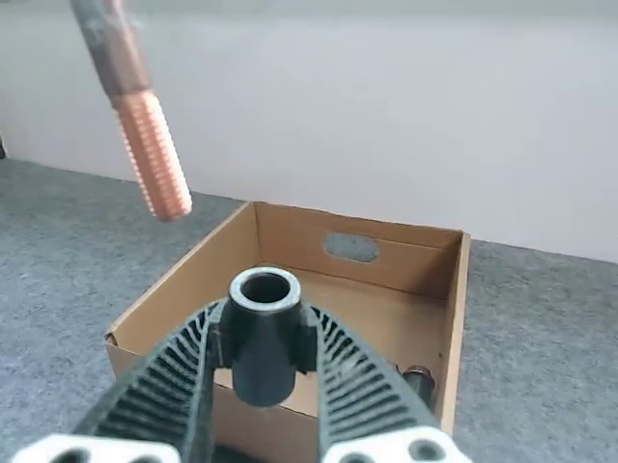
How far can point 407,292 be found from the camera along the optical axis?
380 mm

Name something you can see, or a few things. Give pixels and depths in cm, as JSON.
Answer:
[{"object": "sleeve", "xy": [263, 338], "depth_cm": 11.0}]

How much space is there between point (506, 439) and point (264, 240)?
0.247 meters

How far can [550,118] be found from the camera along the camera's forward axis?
0.380 m

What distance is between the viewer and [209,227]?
0.499m

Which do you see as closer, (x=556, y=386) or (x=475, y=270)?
(x=556, y=386)

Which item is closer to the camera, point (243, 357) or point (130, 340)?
point (243, 357)

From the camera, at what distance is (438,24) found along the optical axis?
37.8 centimetres

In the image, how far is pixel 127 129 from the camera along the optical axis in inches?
3.26

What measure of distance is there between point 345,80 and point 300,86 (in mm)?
51

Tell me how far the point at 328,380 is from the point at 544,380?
0.261 m

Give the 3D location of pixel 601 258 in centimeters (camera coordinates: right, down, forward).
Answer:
(27.5, 2.6, 42.2)

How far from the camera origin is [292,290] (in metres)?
0.112

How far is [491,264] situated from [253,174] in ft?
0.958

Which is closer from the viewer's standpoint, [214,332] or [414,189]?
[214,332]

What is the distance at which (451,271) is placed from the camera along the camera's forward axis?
0.354 metres

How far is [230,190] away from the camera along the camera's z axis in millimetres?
566

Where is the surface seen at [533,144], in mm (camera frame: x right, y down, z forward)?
(197, -79, 396)
